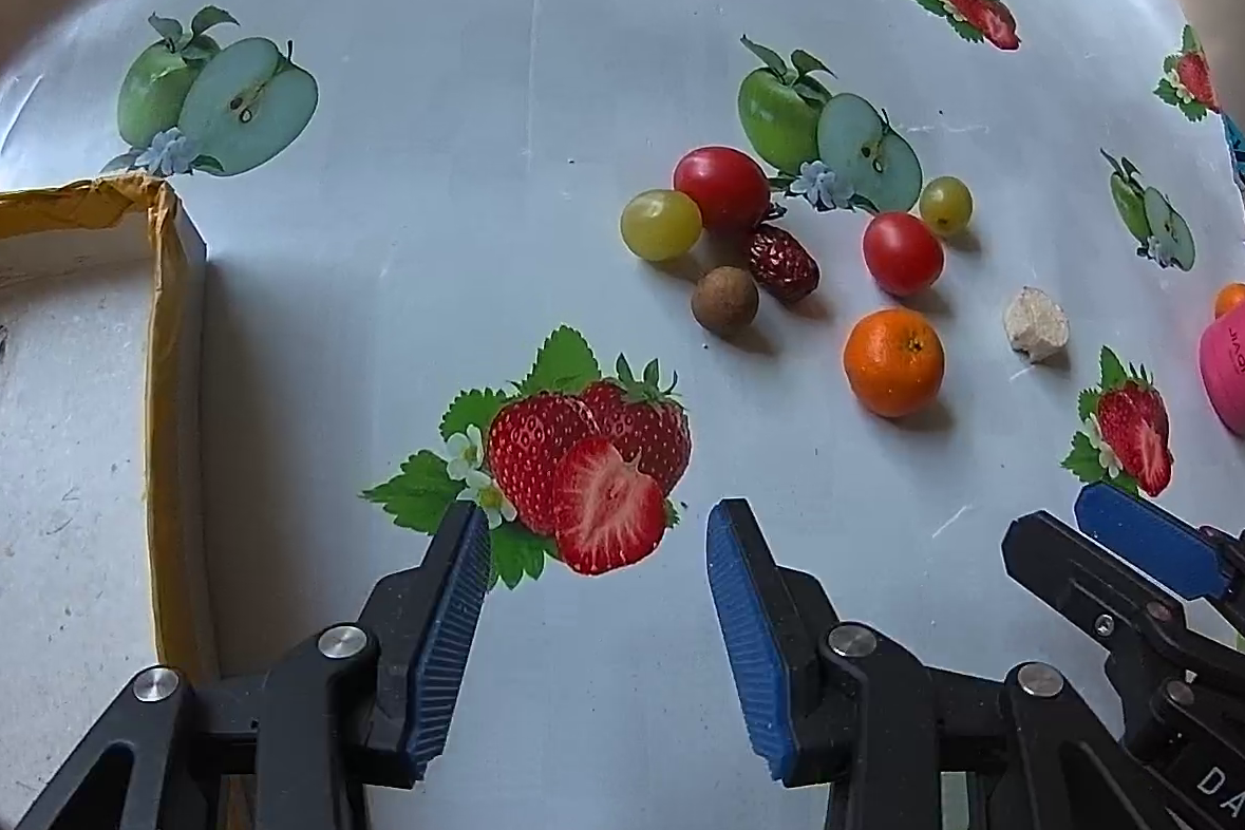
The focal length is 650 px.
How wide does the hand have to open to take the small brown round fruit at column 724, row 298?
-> 22 millimetres
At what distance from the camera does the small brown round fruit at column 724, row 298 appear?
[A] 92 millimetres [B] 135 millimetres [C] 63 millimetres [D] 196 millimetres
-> D
